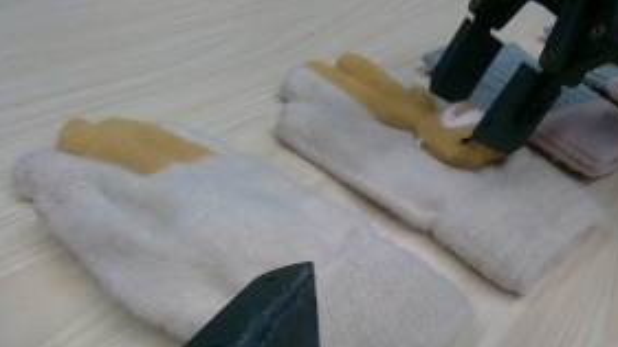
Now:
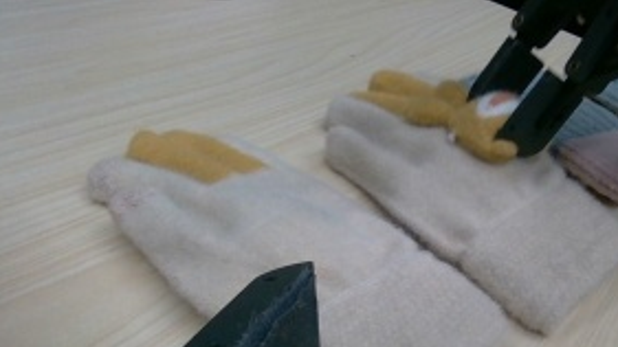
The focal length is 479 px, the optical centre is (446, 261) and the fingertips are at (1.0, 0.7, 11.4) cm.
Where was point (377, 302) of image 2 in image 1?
[332, 295]
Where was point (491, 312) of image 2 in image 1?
[456, 301]
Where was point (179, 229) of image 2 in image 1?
[110, 225]
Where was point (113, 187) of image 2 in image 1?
[40, 183]
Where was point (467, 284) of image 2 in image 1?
[431, 268]
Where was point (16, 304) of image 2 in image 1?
out of view
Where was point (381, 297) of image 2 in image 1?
[336, 289]
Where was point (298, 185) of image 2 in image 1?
[246, 172]
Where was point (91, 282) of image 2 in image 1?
[17, 287]
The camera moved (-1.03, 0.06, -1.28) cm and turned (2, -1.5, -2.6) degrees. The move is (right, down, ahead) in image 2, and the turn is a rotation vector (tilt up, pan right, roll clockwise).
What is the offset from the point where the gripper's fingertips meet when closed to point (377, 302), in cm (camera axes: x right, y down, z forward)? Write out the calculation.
Match in image 1: (332, 295)
Lens distortion: small
Without the rotation = (332, 295) rotated by (-2, 1.5, 2.6) degrees = (343, 307)
Shift in x = 343 - 377 = -34 px
Pixels from centre = 343 - 446 = -103 px
Depth = (focal length * move right - pixels from centre * move ahead) / shift = (479 * (-1.03) - (-103) * (-1.28)) / (-34) = (-493.37 - 131.84) / (-34) = -625.21 / (-34) = 18.4 cm
Right of the camera = (x - centre x) * depth / focal length = (377 - 446) * 18.4 / 479 = -2.7 cm
Down from the camera = (y - centre y) * depth / focal length = (302 - 261) * 18.4 / 479 = 1.6 cm
From the fingertips = (right, down, depth) - fingertips = (-2.7, 1.6, 18.4) - (1.0, 0.7, 11.4) = (-3.7, 0.9, 7.0) cm
Would the fingertips close on that exact spot? no
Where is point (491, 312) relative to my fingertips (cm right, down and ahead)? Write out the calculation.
Match in image 1: (456, 301)
Lens distortion: small
Without the rotation = (456, 301) rotated by (-2, 1.5, 2.6) degrees = (466, 319)
Shift in x = 466 - 491 = -25 px
Pixels from centre = 466 - 446 = 20 px
Depth = (focal length * move right - pixels from centre * move ahead) / shift = (479 * (-1.03) - 20 * (-1.28)) / (-25) = (-493.37 - (-25.6)) / (-25) = -467.77 / (-25) = 18.7 cm
Right of the camera = (x - centre x) * depth / focal length = (491 - 446) * 18.7 / 479 = 1.8 cm
Down from the camera = (y - centre y) * depth / focal length = (312 - 261) * 18.7 / 479 = 2.0 cm
From the fingertips = (right, down, depth) - fingertips = (1.8, 2.0, 18.7) - (1.0, 0.7, 11.4) = (0.8, 1.3, 7.3) cm
Would the fingertips close on that exact spot? no
